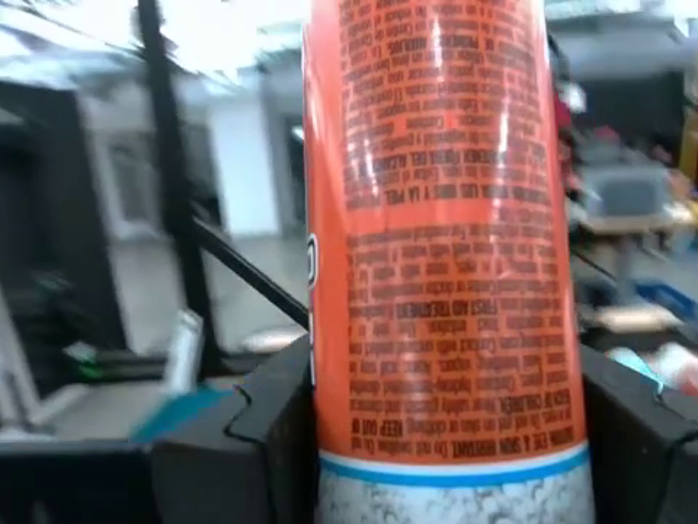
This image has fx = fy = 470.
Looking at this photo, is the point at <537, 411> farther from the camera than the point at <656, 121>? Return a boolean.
False
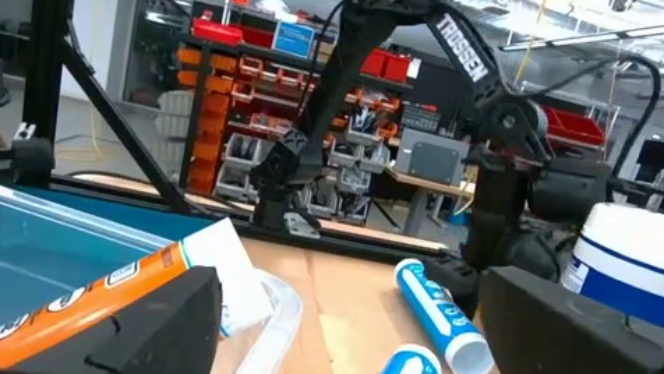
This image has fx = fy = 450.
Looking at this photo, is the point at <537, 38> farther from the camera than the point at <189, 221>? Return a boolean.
True
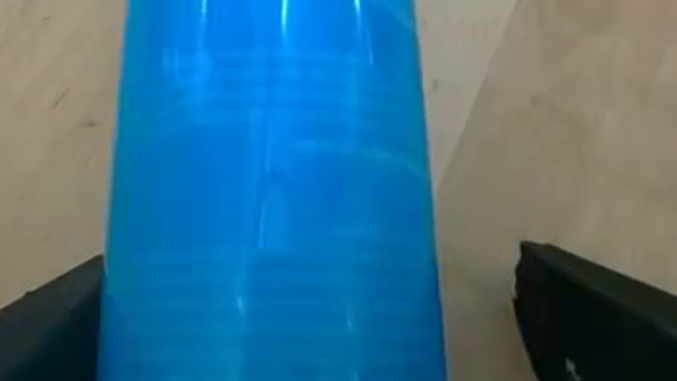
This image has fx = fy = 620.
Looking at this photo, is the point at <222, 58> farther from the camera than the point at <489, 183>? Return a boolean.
False
